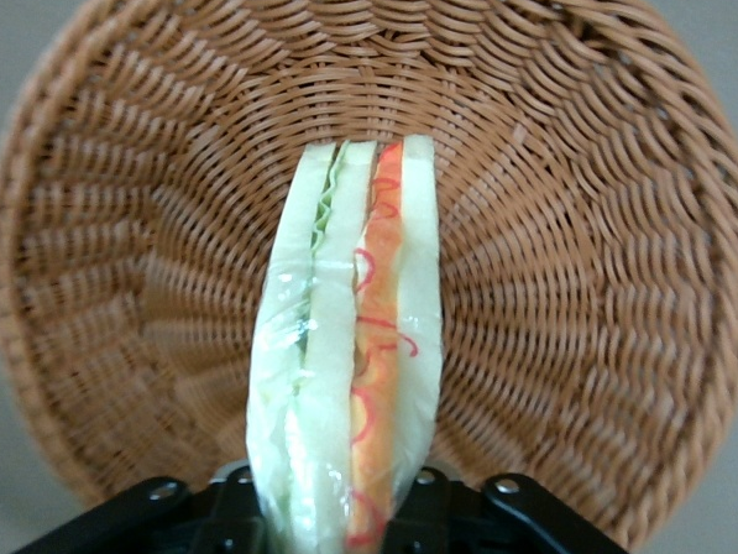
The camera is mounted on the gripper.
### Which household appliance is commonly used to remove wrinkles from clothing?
A clothes iron.

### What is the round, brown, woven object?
It is a wicker basket.

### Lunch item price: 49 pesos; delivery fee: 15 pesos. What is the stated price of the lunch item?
The lunch item is priced at 49 pesos.

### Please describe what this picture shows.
A black gripper is holding a wrapped sandwich with an orange filling over a round, brown wicker basket.

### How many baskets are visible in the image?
One basket.

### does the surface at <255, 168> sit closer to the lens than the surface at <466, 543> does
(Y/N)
N.

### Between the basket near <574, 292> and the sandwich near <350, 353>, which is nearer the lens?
sandwich

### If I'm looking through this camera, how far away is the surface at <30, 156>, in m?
0.177

